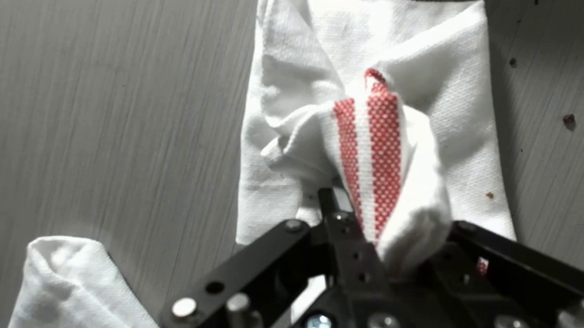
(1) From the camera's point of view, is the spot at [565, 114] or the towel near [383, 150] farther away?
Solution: The spot at [565, 114].
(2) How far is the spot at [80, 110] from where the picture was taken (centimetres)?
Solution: 20.2 centimetres.
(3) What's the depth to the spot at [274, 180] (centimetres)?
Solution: 18.0 centimetres.
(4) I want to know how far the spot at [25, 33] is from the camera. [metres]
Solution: 0.202 metres.
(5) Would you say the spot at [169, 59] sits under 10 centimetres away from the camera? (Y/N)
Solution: N.
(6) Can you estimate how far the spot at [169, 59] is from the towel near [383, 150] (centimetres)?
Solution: 13.9 centimetres.
